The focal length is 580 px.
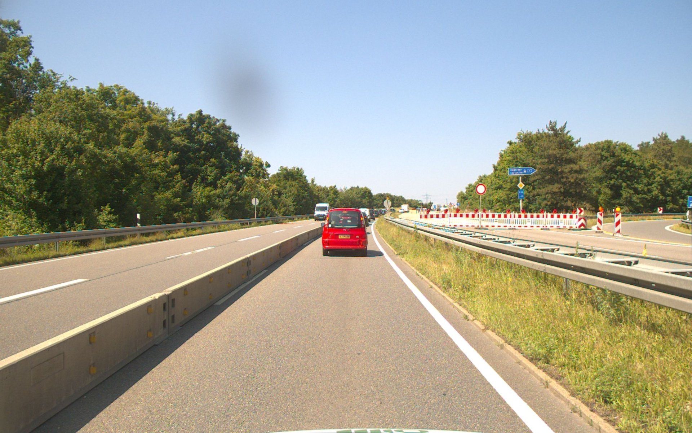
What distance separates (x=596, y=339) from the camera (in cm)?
603

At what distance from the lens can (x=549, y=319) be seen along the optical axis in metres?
7.17

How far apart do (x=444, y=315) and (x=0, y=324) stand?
6.20 metres

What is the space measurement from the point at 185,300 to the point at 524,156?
73.7 meters

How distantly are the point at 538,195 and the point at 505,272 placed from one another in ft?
227

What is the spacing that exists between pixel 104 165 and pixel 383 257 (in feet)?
72.0

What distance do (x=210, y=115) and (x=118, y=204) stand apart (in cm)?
2885

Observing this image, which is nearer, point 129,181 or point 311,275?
point 311,275

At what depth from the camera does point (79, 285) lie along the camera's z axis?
12.0 m

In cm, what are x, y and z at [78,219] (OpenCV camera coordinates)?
(-1298, 28, 2762)

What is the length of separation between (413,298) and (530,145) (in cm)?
7004

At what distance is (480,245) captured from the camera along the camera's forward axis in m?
12.9

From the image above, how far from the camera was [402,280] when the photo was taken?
529 inches

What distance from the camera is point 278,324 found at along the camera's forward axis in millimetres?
8076

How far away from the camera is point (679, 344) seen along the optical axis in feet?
17.3

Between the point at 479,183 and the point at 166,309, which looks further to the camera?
the point at 479,183

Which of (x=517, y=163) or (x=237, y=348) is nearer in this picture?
(x=237, y=348)

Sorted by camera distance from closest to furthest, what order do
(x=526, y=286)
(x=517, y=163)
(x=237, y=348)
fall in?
(x=237, y=348), (x=526, y=286), (x=517, y=163)

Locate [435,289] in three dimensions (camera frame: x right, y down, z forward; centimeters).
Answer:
(169, 147, 1177)

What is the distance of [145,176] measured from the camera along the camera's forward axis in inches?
1586

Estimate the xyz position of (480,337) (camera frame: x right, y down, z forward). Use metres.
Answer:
(1.63, 1.49, 7.34)

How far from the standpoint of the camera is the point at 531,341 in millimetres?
6089

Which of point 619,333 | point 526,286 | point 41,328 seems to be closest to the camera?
point 619,333
